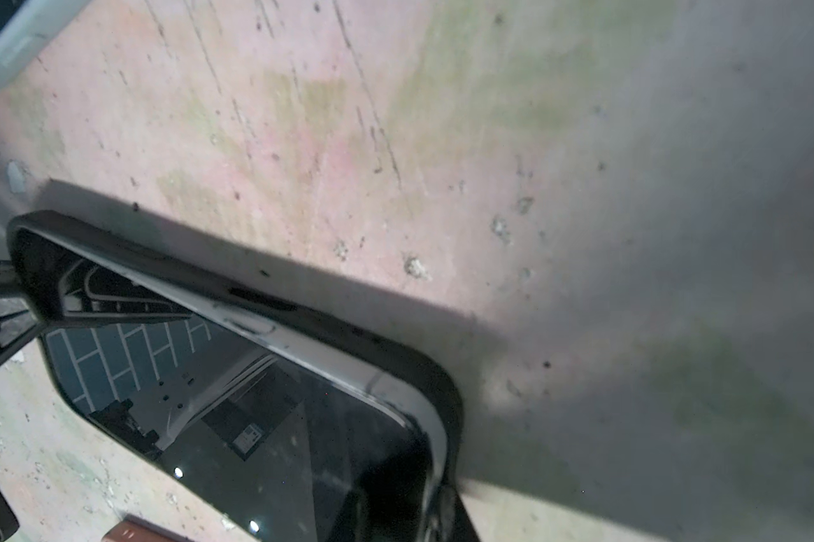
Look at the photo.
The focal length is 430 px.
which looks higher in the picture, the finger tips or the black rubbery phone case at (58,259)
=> The black rubbery phone case at (58,259)
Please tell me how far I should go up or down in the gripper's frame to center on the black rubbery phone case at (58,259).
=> Up by 0.032 metres
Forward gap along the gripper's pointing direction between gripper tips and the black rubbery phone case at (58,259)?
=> Approximately 0.052 metres
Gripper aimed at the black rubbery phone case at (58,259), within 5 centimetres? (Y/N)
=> N
